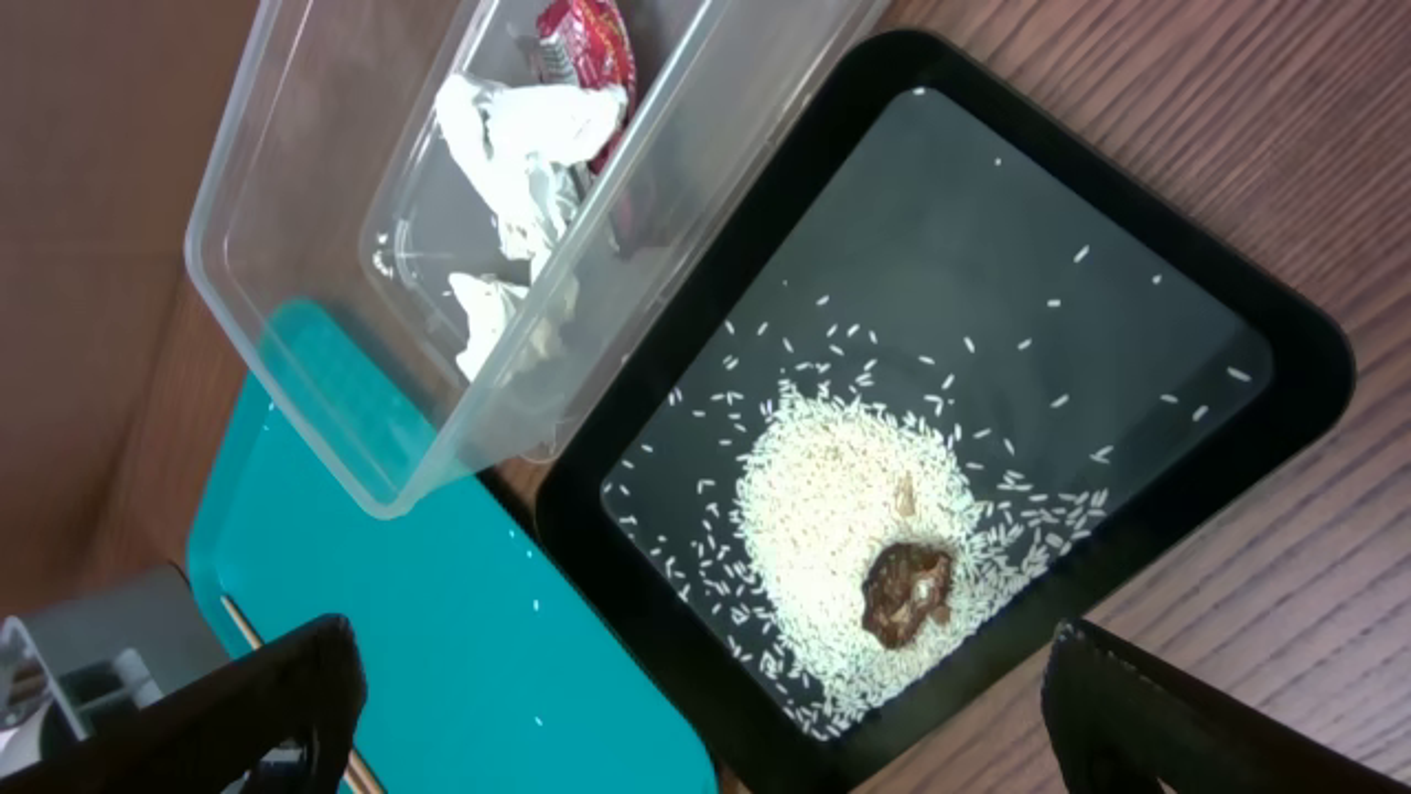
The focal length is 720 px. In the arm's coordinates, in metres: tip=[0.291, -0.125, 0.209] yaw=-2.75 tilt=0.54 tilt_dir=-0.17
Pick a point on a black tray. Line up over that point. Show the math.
Black tray: pixel (1286, 345)
Where the gripper would land: (948, 411)
Gap right in the picture ≈ 0.104 m
Gap up in the picture ≈ 0.032 m
Picture right, in the arm's axes = (cos(yaw), sin(yaw)) = (cos(-2.75), sin(-2.75)) = (-0.924, -0.382)
Picture up, in the arm's axes = (-sin(yaw), cos(yaw)) = (0.382, -0.924)
Move = gap right × picture right + gap up × picture up = 0.104 × (-0.924, -0.382) + 0.032 × (0.382, -0.924) = (-0.084, -0.069) m
Goal = tip + move = (0.291, -0.125) + (-0.084, -0.069) = (0.207, -0.194) m
Distance to move = √((-0.084)² + (-0.069)²) = 0.109 m
Lined up to begin with (within 0.02 m)? 0.109 ≥ 0.02, so no
